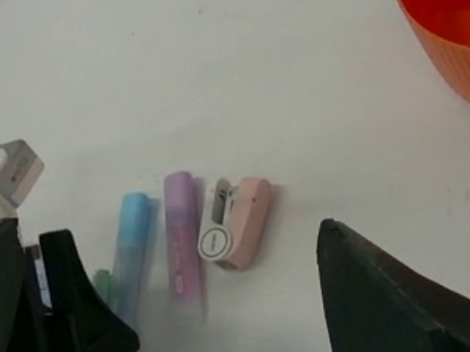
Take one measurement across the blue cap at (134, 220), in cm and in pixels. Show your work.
Actual size ≈ 4.1 cm
Endpoints: (131, 245), (138, 193)
Apparent size = √((138 - 131)² + (245 - 193)²) = 52 px
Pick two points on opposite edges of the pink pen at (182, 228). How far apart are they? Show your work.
Actual size ≈ 9.6 cm
Endpoints: (180, 172), (185, 298)
Apparent size = √((185 - 180)² + (298 - 172)²) = 126 px
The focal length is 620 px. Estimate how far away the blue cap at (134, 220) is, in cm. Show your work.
Depth = focal length × actual size / apparent size = 620 × 4.1 / 52 = 48.9 cm
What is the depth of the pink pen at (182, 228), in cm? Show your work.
Depth = focal length × actual size / apparent size = 620 × 9.6 / 126 = 47.2 cm
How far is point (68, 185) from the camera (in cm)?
57.1
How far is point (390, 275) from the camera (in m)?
0.104
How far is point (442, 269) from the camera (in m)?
0.349
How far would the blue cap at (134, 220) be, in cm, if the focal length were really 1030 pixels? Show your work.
Depth = focal length × actual size / apparent size = 1030 × 4.1 / 52 = 81.2 cm
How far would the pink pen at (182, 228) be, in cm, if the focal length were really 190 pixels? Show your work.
Depth = focal length × actual size / apparent size = 190 × 9.6 / 126 = 14.5 cm
